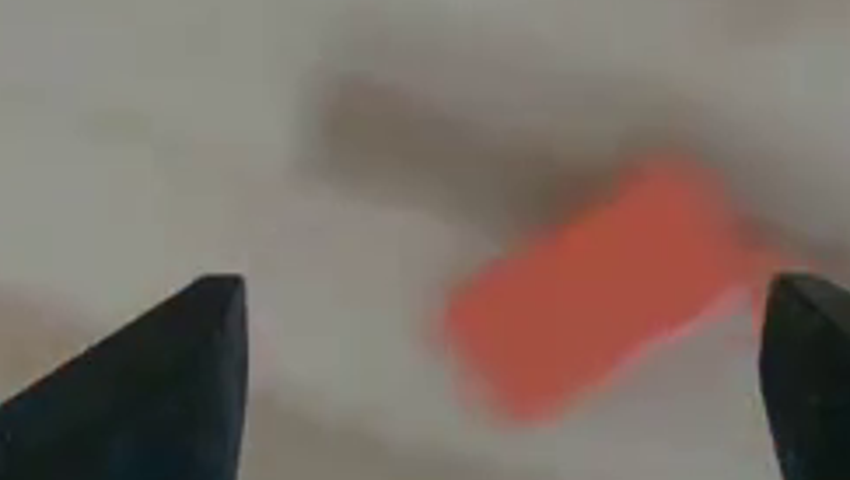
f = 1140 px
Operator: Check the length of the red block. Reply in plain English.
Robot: The maximum extent of the red block is roughly 2.5 in.
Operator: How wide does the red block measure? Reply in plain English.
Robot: Side to side, the width of the red block is about 1.2 in.
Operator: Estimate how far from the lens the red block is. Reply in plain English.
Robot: Along the camera's viewing axis, the red block is 8.7 in out.
